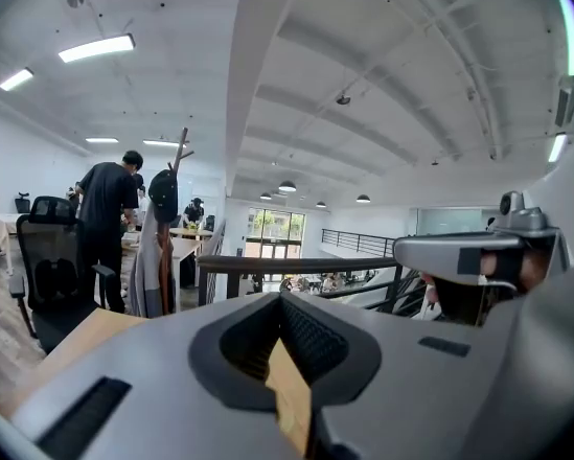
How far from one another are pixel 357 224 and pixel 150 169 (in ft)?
26.624

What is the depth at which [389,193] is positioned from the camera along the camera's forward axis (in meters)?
5.542

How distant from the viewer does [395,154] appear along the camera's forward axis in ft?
13.013

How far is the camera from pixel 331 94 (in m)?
2.389

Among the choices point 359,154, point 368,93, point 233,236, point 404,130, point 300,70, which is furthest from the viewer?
point 233,236

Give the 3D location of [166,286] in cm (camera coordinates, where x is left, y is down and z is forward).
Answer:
(73.4, 36.8, 80.5)

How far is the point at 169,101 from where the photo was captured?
2.358m

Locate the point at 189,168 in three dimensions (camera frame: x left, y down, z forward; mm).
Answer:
(3112, -1927, 4286)

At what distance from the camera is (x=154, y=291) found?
725mm

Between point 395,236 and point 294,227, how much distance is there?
4301mm

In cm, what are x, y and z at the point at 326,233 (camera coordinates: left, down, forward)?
(-188.6, 18.4, 738.9)

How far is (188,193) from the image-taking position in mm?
4387

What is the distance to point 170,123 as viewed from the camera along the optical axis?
3.227 metres

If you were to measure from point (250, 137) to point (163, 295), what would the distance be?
4.418 meters

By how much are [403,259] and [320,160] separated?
5.803 metres

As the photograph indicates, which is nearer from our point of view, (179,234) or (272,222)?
(179,234)

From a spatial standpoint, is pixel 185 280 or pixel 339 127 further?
pixel 339 127

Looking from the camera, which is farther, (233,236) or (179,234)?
(233,236)

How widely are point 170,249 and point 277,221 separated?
6257mm

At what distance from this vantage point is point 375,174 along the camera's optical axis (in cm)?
545.5

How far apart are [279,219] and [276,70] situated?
5.601 meters

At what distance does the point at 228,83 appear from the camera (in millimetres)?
784

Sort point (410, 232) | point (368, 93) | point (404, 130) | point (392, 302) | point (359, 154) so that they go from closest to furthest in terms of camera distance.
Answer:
point (392, 302)
point (368, 93)
point (404, 130)
point (359, 154)
point (410, 232)
